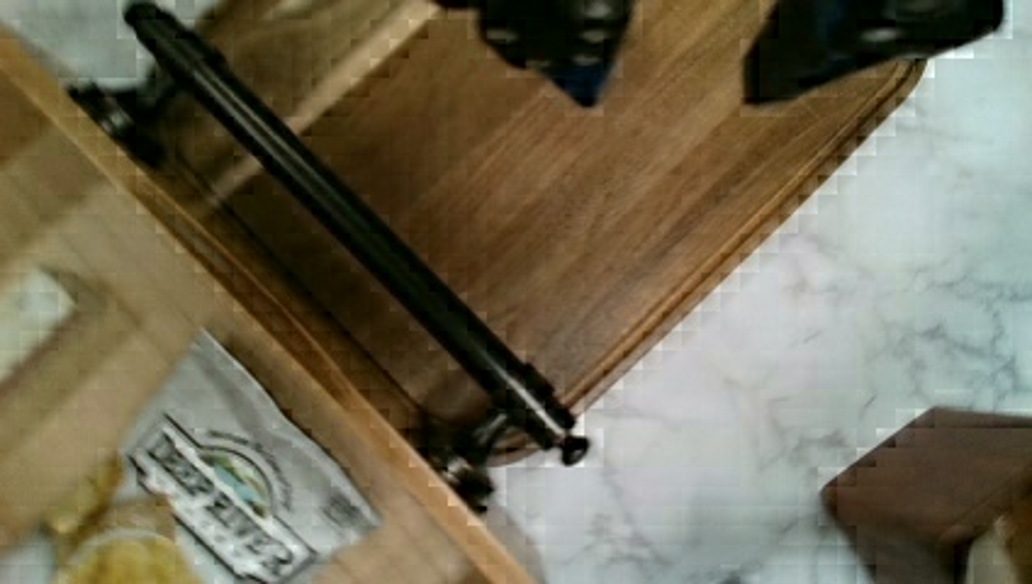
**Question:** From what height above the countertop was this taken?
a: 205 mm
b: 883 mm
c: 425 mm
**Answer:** c

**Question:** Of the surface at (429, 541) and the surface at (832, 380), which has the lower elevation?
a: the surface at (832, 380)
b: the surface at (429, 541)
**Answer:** a

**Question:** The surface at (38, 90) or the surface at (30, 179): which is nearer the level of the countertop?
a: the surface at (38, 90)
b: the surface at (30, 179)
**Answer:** b

